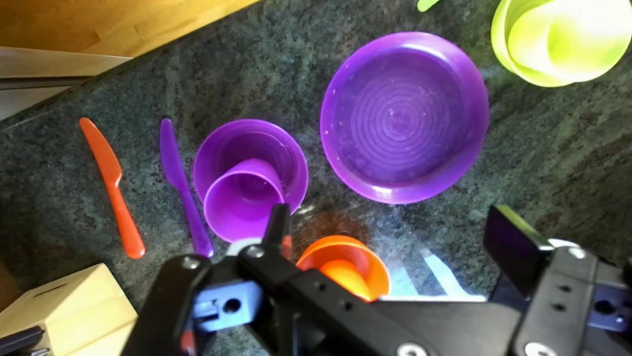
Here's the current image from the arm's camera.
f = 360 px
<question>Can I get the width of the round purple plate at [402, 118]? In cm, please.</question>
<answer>18.6</answer>
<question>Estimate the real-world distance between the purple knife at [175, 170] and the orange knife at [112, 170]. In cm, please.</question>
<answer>7.1</answer>
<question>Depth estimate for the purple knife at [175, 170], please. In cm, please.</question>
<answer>41.7</answer>
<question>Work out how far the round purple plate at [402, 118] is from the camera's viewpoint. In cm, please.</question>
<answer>41.2</answer>
